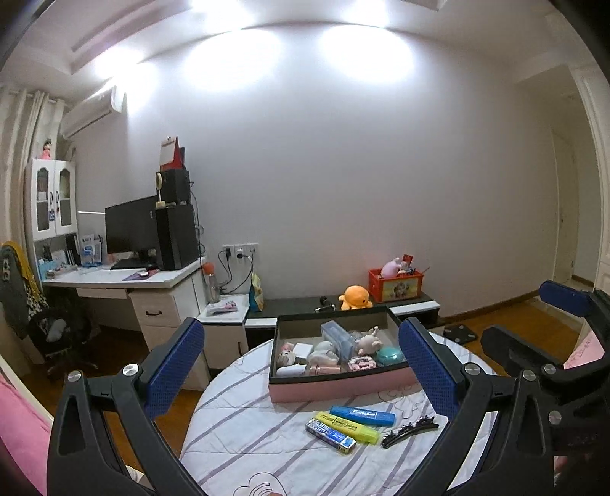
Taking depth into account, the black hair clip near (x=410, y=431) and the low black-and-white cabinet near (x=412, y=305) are 1.17 meters apart.
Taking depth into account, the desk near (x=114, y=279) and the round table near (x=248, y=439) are 1.31 meters apart.
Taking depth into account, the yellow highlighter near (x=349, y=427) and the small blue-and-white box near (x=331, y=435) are 0.03 meters apart.
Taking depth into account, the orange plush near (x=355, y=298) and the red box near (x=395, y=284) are 0.29 meters apart.
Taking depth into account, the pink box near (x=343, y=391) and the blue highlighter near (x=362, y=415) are 0.06 meters apart.
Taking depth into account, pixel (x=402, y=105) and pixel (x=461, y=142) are 0.58 meters apart.
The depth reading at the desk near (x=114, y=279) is 1.08 meters.
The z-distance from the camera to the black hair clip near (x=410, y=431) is 0.23 meters.
